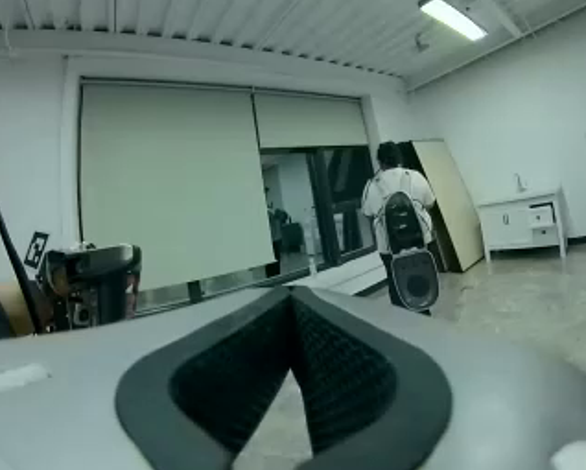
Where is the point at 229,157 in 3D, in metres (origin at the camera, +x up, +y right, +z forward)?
(0.767, -0.657, 2.724)

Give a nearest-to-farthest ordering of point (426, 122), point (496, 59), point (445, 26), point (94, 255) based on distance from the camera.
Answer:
point (94, 255)
point (445, 26)
point (496, 59)
point (426, 122)

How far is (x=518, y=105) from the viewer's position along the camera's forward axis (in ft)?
9.174

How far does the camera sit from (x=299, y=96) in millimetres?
3174

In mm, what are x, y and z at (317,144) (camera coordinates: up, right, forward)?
(1112, 313, 3331)

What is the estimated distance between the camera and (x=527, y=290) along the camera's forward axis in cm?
221.1

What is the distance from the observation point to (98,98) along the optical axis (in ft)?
6.617

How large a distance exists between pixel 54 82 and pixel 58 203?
1.055 meters

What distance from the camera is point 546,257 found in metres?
2.763

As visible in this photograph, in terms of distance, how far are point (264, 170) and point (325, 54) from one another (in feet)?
5.281

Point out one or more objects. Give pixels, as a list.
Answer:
- backpack (400, 222)

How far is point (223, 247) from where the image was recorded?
2.735 metres

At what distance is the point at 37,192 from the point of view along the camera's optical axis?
1.785 meters

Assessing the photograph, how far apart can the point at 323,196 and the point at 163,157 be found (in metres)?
1.922

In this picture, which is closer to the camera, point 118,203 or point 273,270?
point 118,203

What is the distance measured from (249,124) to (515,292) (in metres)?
3.167

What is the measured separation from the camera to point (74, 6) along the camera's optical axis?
1328 mm

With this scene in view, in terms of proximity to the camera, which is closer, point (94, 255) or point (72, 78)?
point (94, 255)
